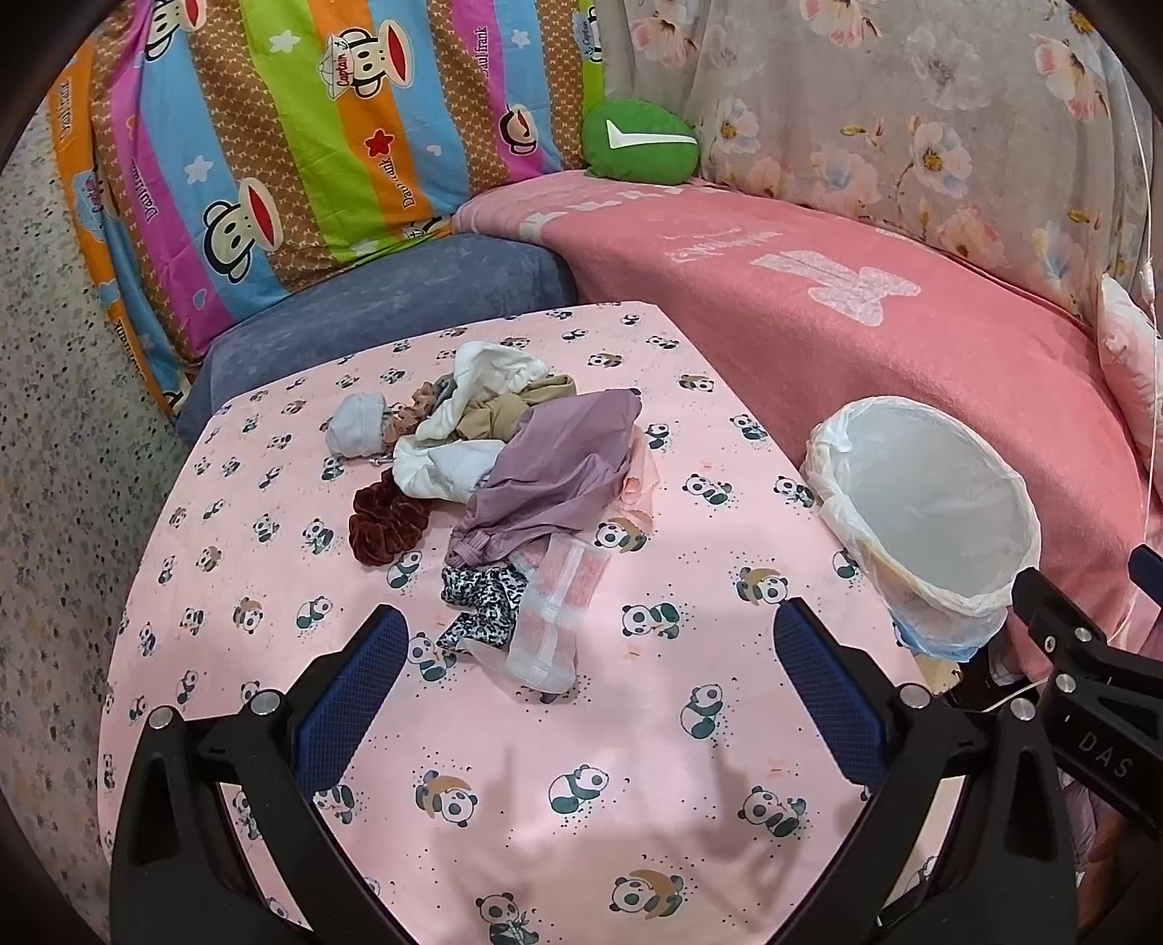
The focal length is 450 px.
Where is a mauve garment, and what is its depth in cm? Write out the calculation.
Pixel: (554, 477)
Opposite edges: (504, 558), (613, 389)
Size in pixels = √((613 − 504)² + (558 − 389)²) = 201 px
True size ≈ 12.5 cm
Distance = focal length × true size ÷ size in pixels = 450 × 12.5 ÷ 201 = 28.0 cm
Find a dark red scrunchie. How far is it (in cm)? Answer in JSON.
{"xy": [389, 523], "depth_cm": 29.3}
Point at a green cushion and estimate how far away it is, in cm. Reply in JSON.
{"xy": [619, 132], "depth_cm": 100.4}
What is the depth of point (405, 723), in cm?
21.3
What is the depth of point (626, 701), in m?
0.22
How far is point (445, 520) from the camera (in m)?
0.32
